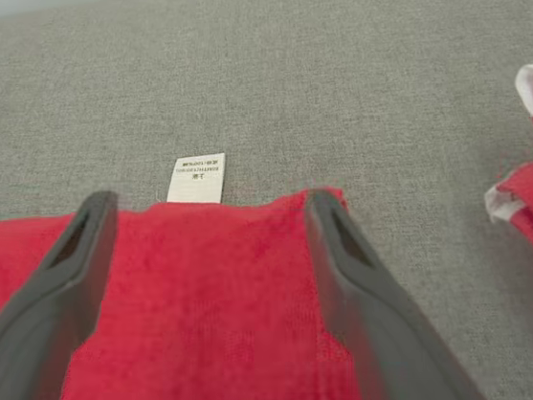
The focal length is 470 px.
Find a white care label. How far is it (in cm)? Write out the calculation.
Position in the image: (196, 187)
Opposite edges: (171, 177), (223, 177)
Span in the image = 223 − 171 = 52 px
True span ≈ 2.5 cm
Distance = focal length × true span / span in the image = 470 × 2.5 / 52 = 22.6 cm
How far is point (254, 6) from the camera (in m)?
0.317
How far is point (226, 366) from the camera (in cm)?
17.6
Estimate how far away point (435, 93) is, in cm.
23.8
